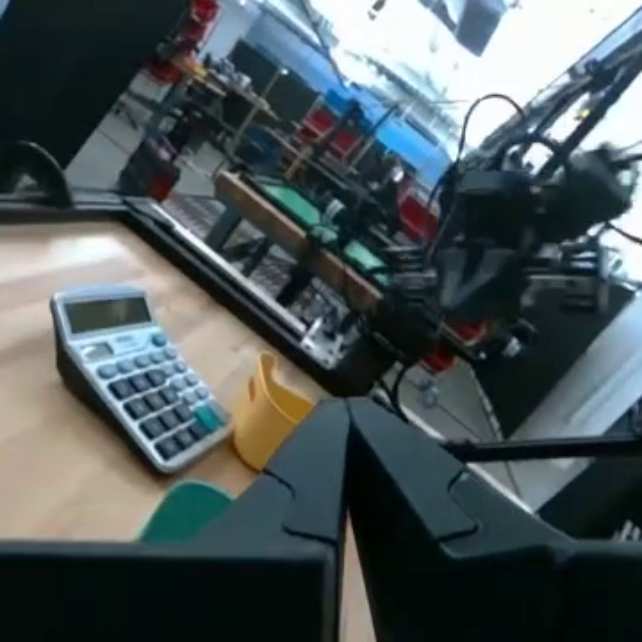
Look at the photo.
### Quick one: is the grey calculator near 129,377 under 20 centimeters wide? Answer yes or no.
yes

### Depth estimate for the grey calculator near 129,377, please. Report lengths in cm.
41.1

